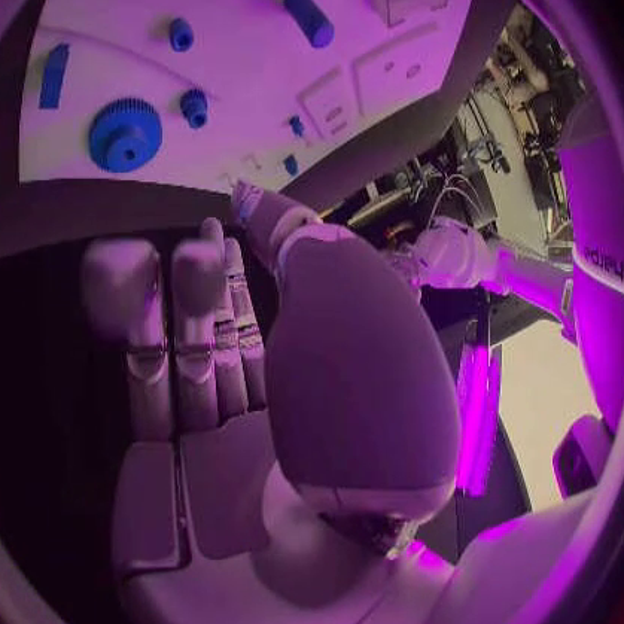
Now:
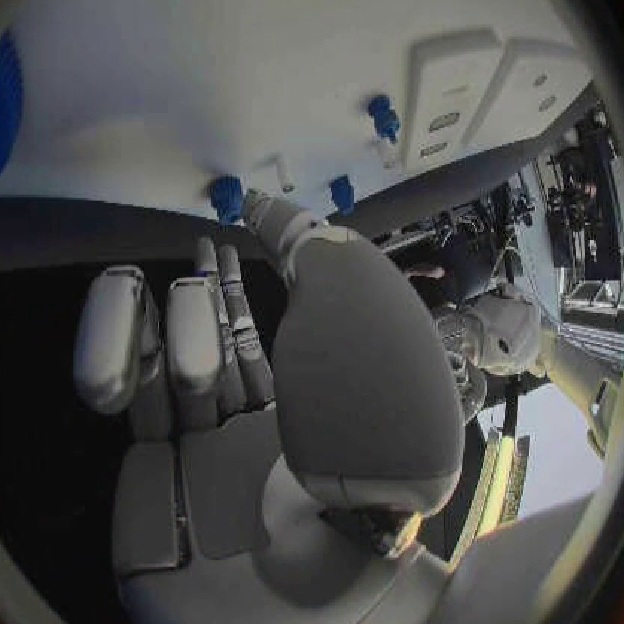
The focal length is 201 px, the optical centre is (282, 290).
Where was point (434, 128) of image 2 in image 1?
[330, 119]
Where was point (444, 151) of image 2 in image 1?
[349, 125]
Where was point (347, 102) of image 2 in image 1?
[277, 124]
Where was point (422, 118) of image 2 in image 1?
[318, 118]
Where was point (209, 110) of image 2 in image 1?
[221, 143]
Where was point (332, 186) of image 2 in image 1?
[285, 162]
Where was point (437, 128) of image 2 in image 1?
[332, 118]
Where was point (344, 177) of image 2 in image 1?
[291, 156]
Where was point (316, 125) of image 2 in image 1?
[266, 137]
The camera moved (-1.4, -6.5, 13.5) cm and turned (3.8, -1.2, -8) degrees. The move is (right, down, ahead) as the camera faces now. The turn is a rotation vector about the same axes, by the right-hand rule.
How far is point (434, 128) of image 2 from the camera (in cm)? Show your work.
In image 1: (330, 119)
Lens distortion: too large to triangulate
Depth by eye: about 9.9 cm
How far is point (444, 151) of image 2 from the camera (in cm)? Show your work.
In image 1: (349, 125)
Lens distortion: too large to triangulate
Depth by eye: about 13.2 cm
